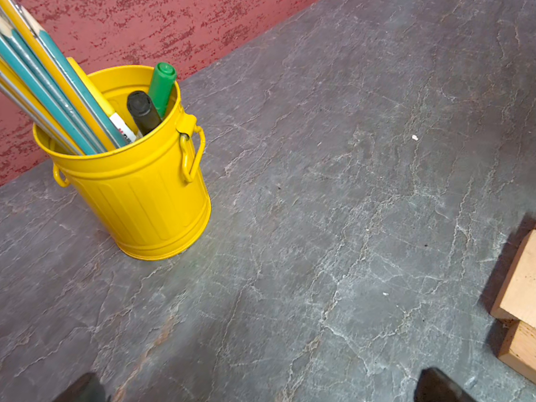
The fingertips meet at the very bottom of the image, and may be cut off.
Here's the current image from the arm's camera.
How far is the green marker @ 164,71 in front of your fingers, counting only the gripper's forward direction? Counting only the direction the gripper points, the green marker @ 164,71 is ahead of the jaw tips by 159 millimetres.
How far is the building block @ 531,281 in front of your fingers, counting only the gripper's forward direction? Counting only the direction the gripper points, the building block @ 531,281 is ahead of the jaw tips by 115 millimetres.
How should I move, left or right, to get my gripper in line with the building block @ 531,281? Relative to my fingers, the building block @ 531,281 is on my right.
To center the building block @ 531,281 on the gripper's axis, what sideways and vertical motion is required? The sideways and vertical offset from the gripper's axis to the building block @ 531,281 is 191 millimetres to the right and 59 millimetres down.
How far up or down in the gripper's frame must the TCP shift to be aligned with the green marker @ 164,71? The up/down offset of the green marker @ 164,71 from the tool axis, in the gripper's own frame, is 66 millimetres up.
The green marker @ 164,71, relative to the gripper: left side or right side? To reach the green marker @ 164,71, the hand has to go left.
